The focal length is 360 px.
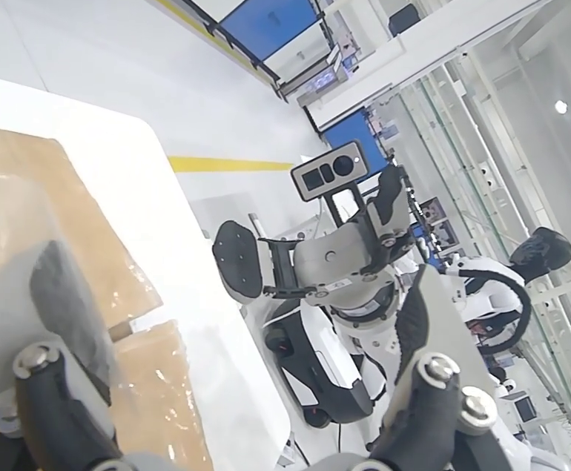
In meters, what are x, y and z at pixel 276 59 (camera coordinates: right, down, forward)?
(-0.115, -2.343, 4.801)

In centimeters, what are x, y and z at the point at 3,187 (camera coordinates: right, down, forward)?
(-13.5, -2.4, 15.4)

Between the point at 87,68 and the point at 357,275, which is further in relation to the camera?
the point at 87,68

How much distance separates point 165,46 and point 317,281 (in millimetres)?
2748

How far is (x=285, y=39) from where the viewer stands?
4482mm

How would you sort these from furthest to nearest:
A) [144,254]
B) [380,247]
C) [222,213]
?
[222,213]
[144,254]
[380,247]

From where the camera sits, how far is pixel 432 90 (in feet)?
20.663

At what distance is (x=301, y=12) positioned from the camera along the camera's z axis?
4145mm

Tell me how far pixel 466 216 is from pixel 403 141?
1.644 meters

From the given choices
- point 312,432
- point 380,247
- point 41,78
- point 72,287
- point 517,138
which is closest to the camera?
point 72,287

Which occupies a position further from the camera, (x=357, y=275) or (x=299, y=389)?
(x=299, y=389)

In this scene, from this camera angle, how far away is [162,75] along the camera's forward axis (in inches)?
88.86

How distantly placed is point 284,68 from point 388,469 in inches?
219.90

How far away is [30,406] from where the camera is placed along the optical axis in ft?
0.199

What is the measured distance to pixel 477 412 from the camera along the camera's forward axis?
0.081 m

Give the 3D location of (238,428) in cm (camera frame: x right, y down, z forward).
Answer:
(-6.4, 27.0, 47.6)

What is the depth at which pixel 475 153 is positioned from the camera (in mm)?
6310

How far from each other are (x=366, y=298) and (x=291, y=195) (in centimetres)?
352.7

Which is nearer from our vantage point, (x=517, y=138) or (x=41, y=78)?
(x=41, y=78)

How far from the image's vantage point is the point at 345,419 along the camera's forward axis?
1817 millimetres

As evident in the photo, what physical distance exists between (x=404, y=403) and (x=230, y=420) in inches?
18.04

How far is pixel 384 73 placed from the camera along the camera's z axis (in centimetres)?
515.0

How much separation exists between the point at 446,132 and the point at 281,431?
670.5 cm
